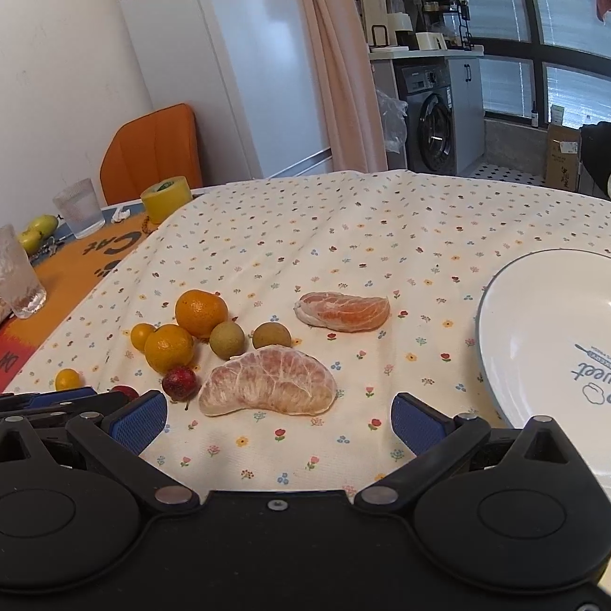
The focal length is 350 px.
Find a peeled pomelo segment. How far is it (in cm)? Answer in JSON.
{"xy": [276, 378], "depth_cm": 22.0}
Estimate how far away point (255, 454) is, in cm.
19.8
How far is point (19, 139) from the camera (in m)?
0.86
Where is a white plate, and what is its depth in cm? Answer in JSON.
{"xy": [561, 317], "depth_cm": 19.6}
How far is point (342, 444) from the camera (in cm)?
18.8
